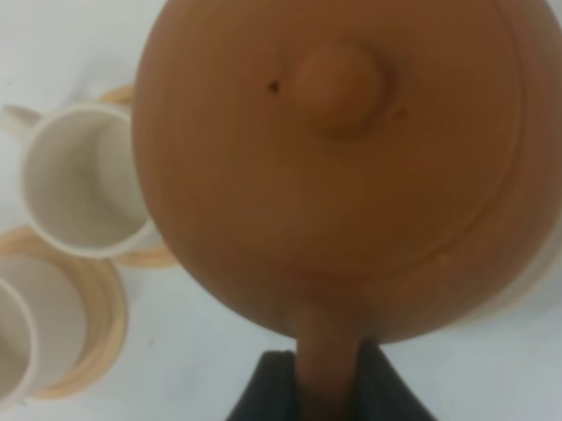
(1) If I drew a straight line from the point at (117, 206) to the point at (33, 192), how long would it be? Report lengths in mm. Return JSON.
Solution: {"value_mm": 31}
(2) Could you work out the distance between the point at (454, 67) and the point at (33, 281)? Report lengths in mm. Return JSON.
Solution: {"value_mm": 175}
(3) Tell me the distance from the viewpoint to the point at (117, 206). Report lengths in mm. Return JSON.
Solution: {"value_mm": 241}
